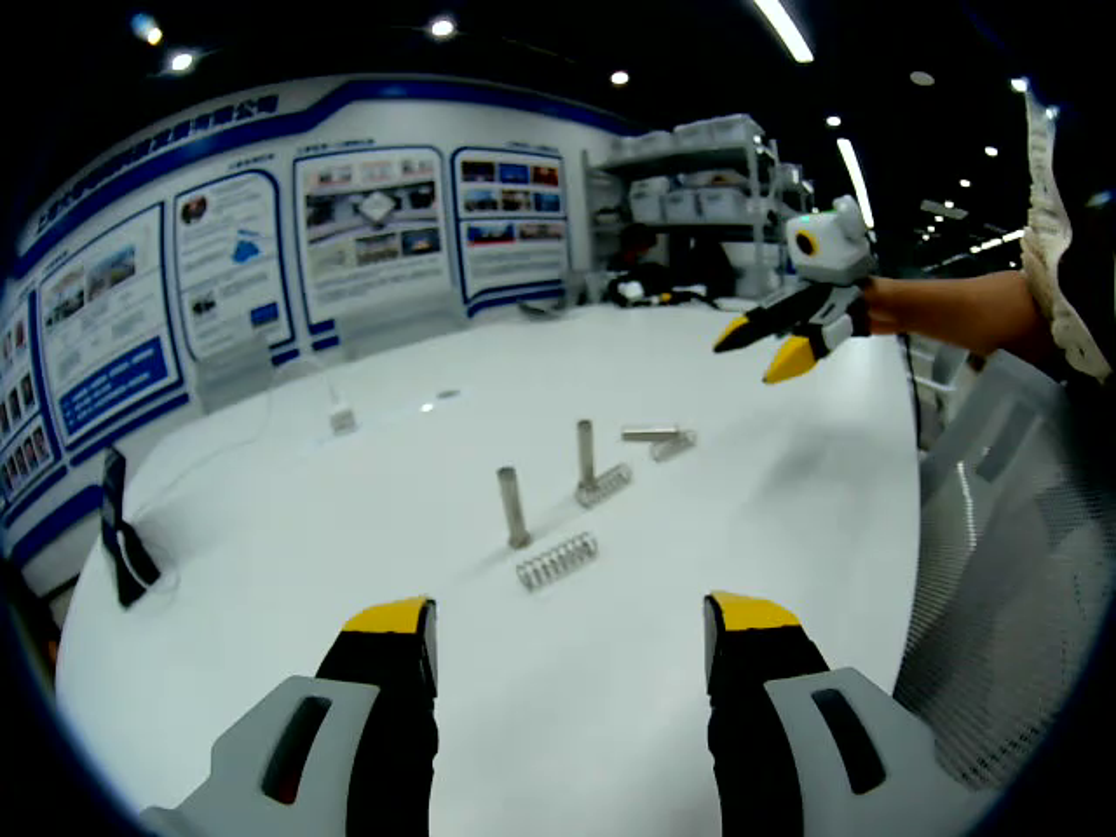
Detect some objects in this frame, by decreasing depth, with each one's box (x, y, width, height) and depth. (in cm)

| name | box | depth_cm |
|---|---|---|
| white storage bin | [629, 185, 34, 38] | 230.7 |
| white storage bin | [609, 136, 27, 24] | 227.1 |
| wall poster | [453, 148, 115, 152] | 221.9 |
| white storage bin | [663, 188, 36, 35] | 213.5 |
| white storage bin | [635, 131, 38, 26] | 201.8 |
| white storage bin | [698, 187, 50, 36] | 191.5 |
| white storage bin | [673, 120, 40, 30] | 174.9 |
| metal shelving rack | [582, 140, 231, 132] | 173.3 |
| wall poster | [295, 148, 157, 183] | 166.9 |
| metal spring | [650, 431, 48, 31] | 34.4 |
| metal spring | [575, 464, 58, 43] | 30.3 |
| metal rod | [577, 420, 19, 68] | 27.4 |
| metal rod | [497, 467, 35, 82] | 23.9 |
| metal spring | [516, 532, 82, 59] | 23.2 |

